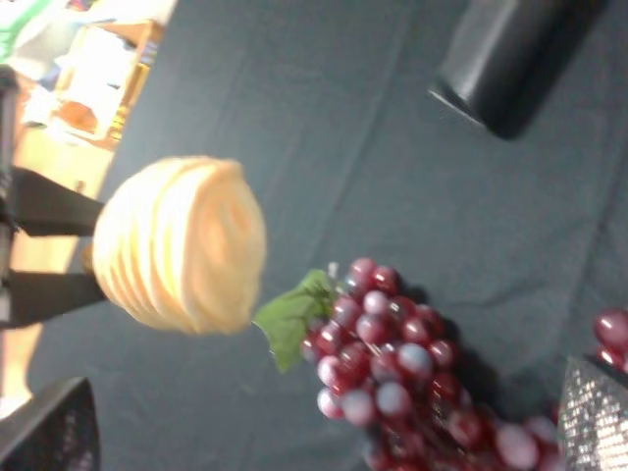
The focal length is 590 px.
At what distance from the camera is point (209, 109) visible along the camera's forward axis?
639mm

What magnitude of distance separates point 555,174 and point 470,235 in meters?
0.061

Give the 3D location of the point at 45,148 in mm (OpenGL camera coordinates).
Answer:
(-1364, 467, -3070)

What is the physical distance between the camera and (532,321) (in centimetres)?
33.2

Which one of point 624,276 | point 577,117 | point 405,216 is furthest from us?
point 405,216

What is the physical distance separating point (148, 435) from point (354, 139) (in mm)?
307

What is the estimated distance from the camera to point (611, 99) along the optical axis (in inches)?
13.76

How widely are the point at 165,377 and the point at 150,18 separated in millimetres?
887

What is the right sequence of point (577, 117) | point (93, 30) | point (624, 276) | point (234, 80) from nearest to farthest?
point (624, 276) < point (577, 117) < point (234, 80) < point (93, 30)

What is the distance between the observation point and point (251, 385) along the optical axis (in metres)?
0.454

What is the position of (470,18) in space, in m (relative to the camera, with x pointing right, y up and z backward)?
(0.103, 0.143, -0.386)

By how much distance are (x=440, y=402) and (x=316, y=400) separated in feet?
0.413

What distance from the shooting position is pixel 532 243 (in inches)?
13.71

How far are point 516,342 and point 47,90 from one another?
1.480 meters

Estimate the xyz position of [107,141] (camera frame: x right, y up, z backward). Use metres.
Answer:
(-0.417, 0.200, -1.219)

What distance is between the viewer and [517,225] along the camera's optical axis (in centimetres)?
35.8

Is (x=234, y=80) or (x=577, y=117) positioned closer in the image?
(x=577, y=117)

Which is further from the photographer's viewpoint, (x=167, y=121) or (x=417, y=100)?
(x=167, y=121)

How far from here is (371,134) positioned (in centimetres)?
46.6

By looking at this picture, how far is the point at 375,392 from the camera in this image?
0.310 metres

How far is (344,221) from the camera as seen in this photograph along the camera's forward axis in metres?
0.452

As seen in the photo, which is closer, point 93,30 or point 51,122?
point 93,30

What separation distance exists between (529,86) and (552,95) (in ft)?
0.060
